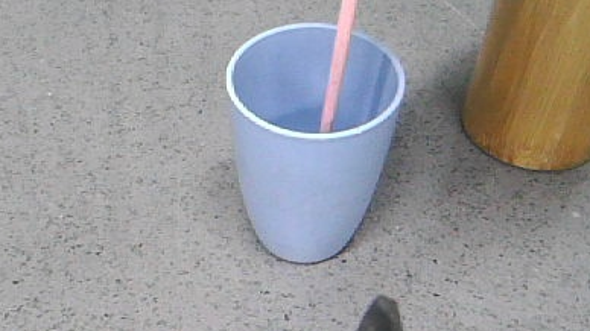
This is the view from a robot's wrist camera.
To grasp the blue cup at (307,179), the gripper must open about 7.0 centimetres.
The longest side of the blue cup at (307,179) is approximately 11.6 centimetres.
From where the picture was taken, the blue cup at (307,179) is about 32.4 centimetres away.
